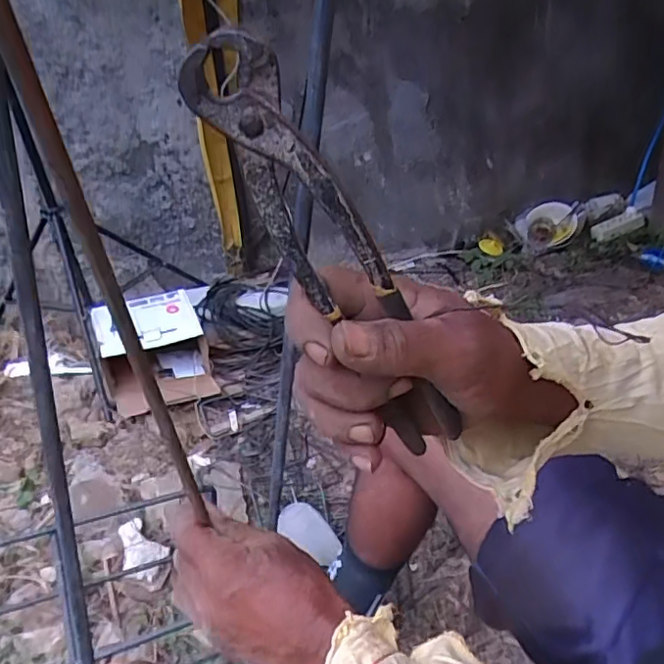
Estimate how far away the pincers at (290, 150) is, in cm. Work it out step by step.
Edge pixels: (205, 38), (454, 439)
Real span ≈ 20.5 cm
Span in the image = sqrt((454 - 205)^2 + (439 - 38)^2) = 472 px
Focal length ≈ 590 px
Depth = focal length * real span / span in the image = 590 * 20.5 / 472 = 25.6 cm
